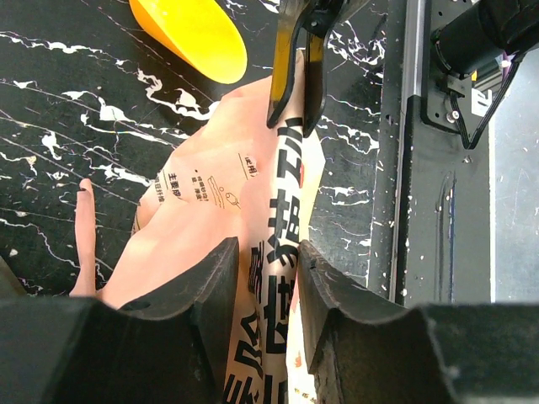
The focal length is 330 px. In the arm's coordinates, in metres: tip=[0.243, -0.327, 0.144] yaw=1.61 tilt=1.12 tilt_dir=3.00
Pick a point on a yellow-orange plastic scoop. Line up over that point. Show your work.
Yellow-orange plastic scoop: at (195, 29)
Spot straight below the gripper: (266, 247)
Error right in the image ≈ -0.030 m
Error up in the image ≈ 0.190 m
Image right, in the arm's axes = (cos(yaw), sin(yaw)) = (cos(1.61), sin(1.61)) = (-0.039, 0.999)
Image up, in the arm's axes = (-sin(yaw), cos(yaw)) = (-0.999, -0.039)
Move = error right * image right + error up * image up = -0.030 * (-0.039, 0.999) + 0.190 * (-0.999, -0.039) = (-0.189, -0.037) m
New position = tip + move = (0.243, -0.327) + (-0.189, -0.037) = (0.054, -0.364) m
Distance to move = sqrt((-0.189)^2 + (-0.037)^2) = 0.193 m
Lined up before the move (within 0.02 m)? 0.193 >= 0.02, so no
